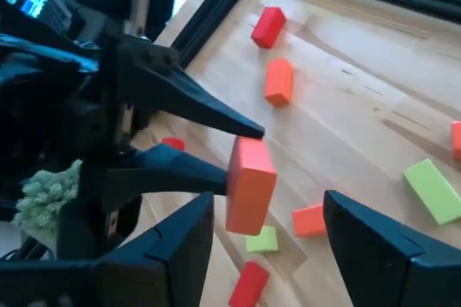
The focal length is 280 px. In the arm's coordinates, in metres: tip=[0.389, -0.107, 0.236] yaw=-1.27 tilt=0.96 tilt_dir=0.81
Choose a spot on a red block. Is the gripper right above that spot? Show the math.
Red block: pixel (271, 21)
Going straight down, the gripper lands at: (388, 254)
Error right in the picture ≈ -0.097 m
Error up in the picture ≈ 0.368 m
Picture right, in the arm's axes = (cos(yaw), sin(yaw)) = (cos(-1.27), sin(-1.27)) = (0.296, -0.955)
Picture up, in the arm's axes = (-sin(yaw), cos(yaw)) = (0.955, 0.296)
Move = error right × picture right + error up × picture up = -0.097 × (0.296, -0.955) + 0.368 × (0.955, 0.296) = (0.323, 0.202) m
Target = tip + move = (0.389, -0.107) + (0.323, 0.202) = (0.712, 0.095) m
Length of the move = √(0.323² + 0.202²) = 0.381 m
Lined up (within 0.02 m)? 0.381 ≥ 0.02, so no
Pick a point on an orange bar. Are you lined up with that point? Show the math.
Orange bar: pixel (307, 217)
Going straight down, the gripper lands at: (388, 254)
Error right in the picture ≈ -0.072 m
Error up in the picture ≈ 0.042 m
Picture right, in the arm's axes = (cos(yaw), sin(yaw)) = (cos(-1.27), sin(-1.27)) = (0.296, -0.955)
Picture up, in the arm's axes = (-sin(yaw), cos(yaw)) = (0.955, 0.296)
Move = error right × picture right + error up × picture up = -0.072 × (0.296, -0.955) + 0.042 × (0.955, 0.296) = (0.019, 0.081) m
Target = tip + move = (0.389, -0.107) + (0.019, 0.081) = (0.408, -0.026) m
Length of the move = √(0.019² + 0.081²) = 0.083 m
Lined up (within 0.02 m)? 0.083 ≥ 0.02, so no
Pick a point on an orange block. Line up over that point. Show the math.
Orange block: pixel (279, 80)
Going straight down, the gripper lands at: (388, 254)
Error right in the picture ≈ -0.092 m
Error up in the picture ≈ 0.243 m
Picture right, in the arm's axes = (cos(yaw), sin(yaw)) = (cos(-1.27), sin(-1.27)) = (0.296, -0.955)
Picture up, in the arm's axes = (-sin(yaw), cos(yaw)) = (0.955, 0.296)
Move = error right × picture right + error up × picture up = -0.092 × (0.296, -0.955) + 0.243 × (0.955, 0.296) = (0.205, 0.160) m
Target = tip + move = (0.389, -0.107) + (0.205, 0.160) = (0.594, 0.053) m
Length of the move = √(0.205² + 0.160²) = 0.260 m
Lined up before the move (within 0.02 m)? 0.260 ≥ 0.02, so no
